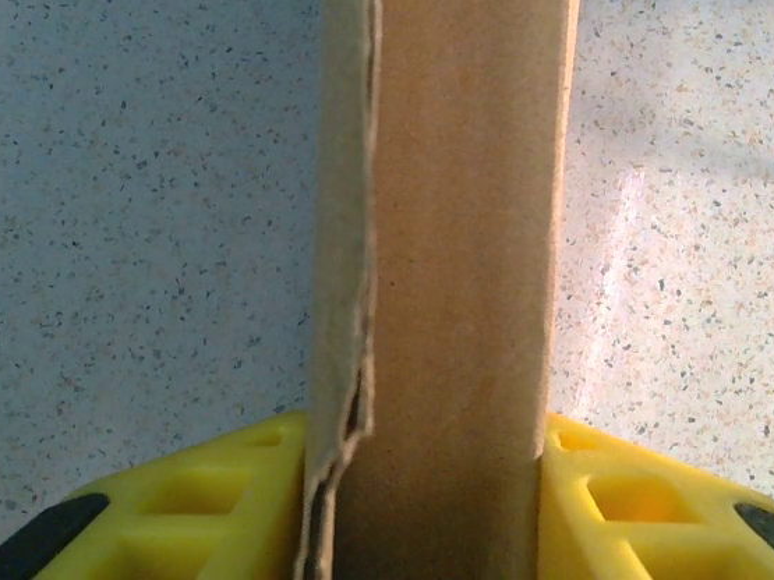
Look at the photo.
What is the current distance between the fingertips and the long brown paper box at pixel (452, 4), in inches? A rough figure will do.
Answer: 3
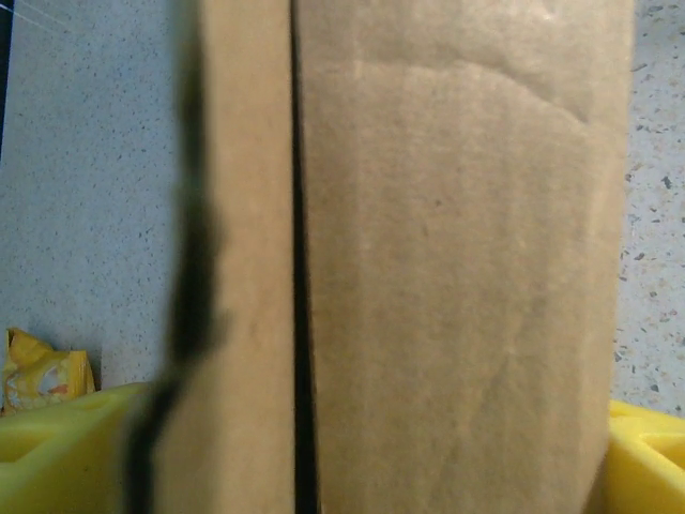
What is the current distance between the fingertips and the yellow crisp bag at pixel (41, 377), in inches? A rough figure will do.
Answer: 13
